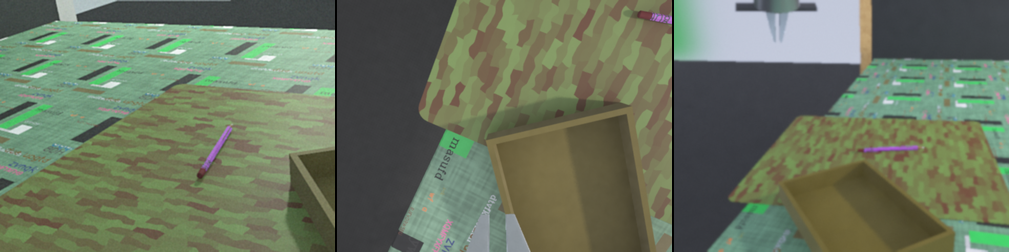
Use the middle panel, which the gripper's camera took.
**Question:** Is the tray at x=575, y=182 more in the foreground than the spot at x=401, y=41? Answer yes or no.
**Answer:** yes

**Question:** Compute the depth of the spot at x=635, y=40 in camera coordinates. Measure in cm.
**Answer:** The camera is 31.0cm from the spot at x=635, y=40.

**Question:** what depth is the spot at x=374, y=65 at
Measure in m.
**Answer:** It's about 1.140m away.

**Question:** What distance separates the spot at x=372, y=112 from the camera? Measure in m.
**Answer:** Somewhere near 1.178m.

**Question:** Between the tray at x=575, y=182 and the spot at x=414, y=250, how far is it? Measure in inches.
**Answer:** The distance is about 8.7in.

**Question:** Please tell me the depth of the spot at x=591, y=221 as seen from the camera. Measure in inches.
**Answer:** The depth is 13.7in.

